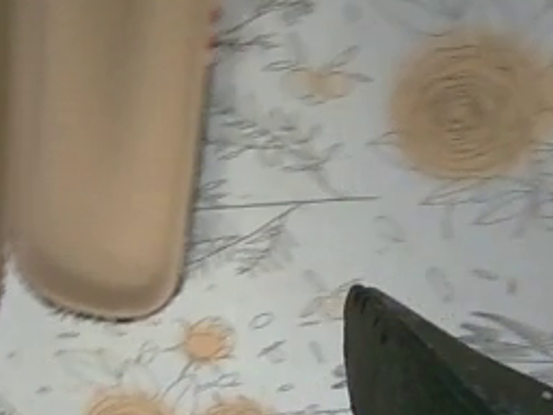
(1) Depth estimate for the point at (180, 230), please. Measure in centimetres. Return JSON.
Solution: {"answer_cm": 29}
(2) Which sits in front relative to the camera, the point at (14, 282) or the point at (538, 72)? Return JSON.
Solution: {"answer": "point at (538, 72)"}
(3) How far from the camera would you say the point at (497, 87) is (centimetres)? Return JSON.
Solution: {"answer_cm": 26}
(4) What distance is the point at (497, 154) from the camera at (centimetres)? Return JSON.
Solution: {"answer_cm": 26}
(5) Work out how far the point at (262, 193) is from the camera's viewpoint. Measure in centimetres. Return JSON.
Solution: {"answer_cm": 28}
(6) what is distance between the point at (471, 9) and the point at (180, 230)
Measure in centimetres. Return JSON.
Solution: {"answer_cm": 11}
